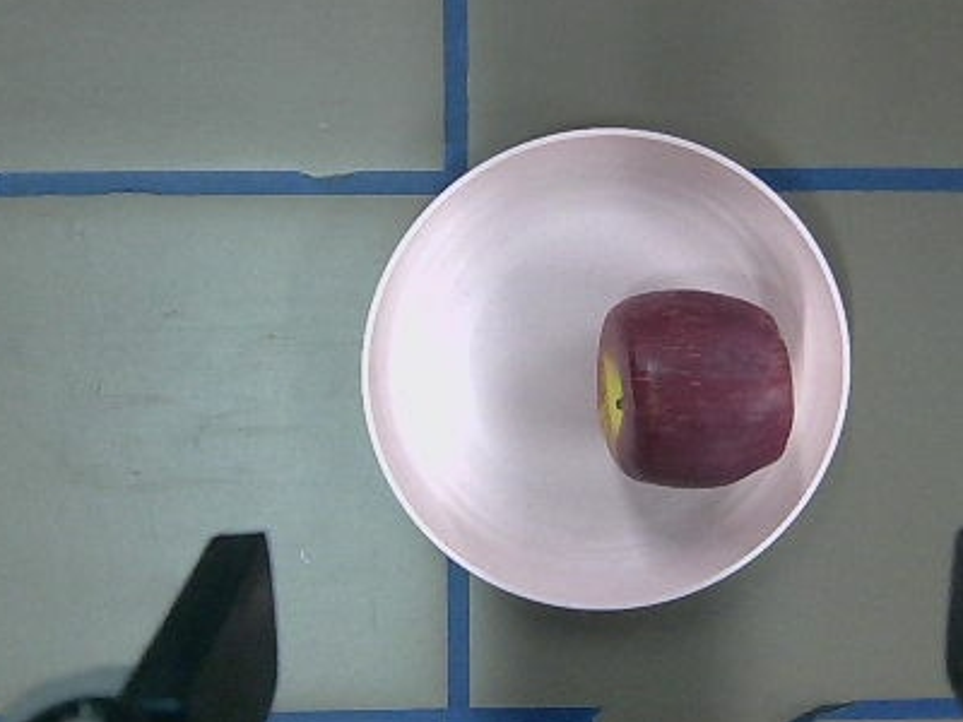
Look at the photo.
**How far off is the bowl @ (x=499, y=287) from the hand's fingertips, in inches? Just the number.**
12.1

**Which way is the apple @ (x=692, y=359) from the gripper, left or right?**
right

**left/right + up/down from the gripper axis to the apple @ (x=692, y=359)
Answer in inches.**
1.6 to the right, 1.4 down

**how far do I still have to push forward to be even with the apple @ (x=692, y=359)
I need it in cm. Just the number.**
24.0

